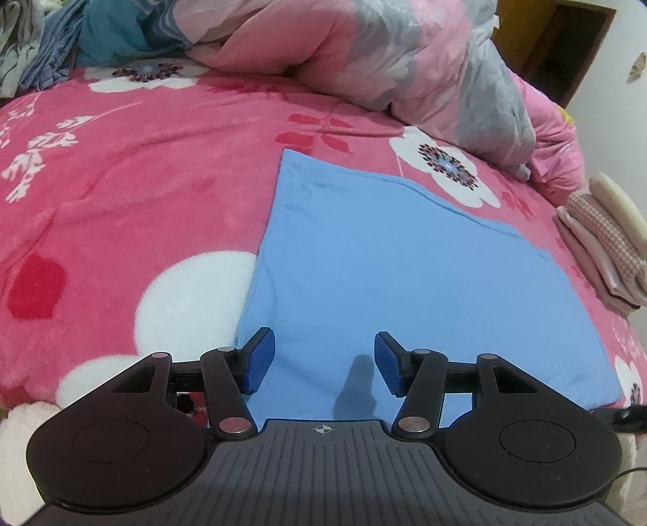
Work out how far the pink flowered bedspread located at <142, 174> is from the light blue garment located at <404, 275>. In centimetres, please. Approximately 23.1 centimetres.
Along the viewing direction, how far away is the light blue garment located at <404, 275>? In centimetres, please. Approximately 24.1 centimetres.
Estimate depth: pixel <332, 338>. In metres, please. Approximately 0.178 metres.
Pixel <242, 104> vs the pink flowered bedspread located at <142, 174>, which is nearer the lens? The pink flowered bedspread located at <142, 174>.
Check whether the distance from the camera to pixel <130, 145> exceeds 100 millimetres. Yes.
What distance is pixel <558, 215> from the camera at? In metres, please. Approximately 0.618 metres.
